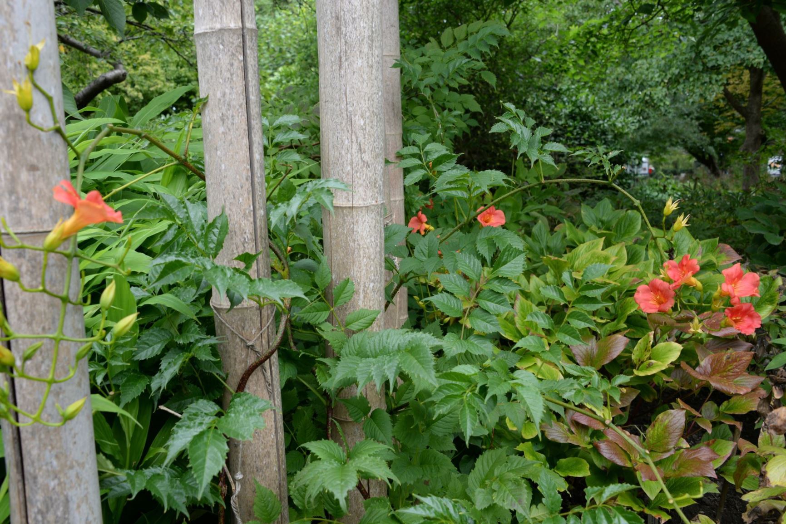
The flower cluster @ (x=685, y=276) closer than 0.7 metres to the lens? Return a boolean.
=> false
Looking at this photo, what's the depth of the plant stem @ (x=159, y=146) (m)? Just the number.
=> 1.092
